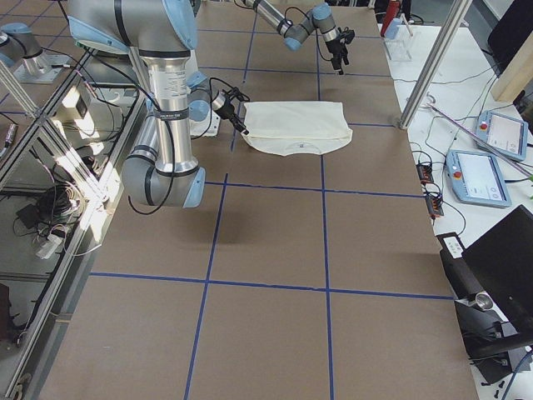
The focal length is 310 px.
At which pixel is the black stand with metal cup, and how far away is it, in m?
(495, 352), 0.954 m
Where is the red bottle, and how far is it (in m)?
(391, 12), 1.978 m
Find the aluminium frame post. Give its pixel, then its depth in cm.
(458, 14), 101.3 cm
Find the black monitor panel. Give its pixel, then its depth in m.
(501, 256), 0.861 m
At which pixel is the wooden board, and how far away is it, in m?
(517, 76), 1.591 m
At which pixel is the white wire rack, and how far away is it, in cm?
(398, 47), 200.9 cm
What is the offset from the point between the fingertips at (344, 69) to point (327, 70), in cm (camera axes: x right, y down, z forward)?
-5.5, -5.6, 14.7
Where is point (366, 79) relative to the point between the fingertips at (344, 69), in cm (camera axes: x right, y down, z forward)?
14.5, 1.6, 9.3
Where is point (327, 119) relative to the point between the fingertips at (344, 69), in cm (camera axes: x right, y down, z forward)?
-10.7, 28.1, -11.2
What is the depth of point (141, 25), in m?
0.638
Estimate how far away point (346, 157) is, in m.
1.340
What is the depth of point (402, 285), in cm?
101.5
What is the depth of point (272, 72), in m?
1.693
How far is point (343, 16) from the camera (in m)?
2.066
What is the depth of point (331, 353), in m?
0.898
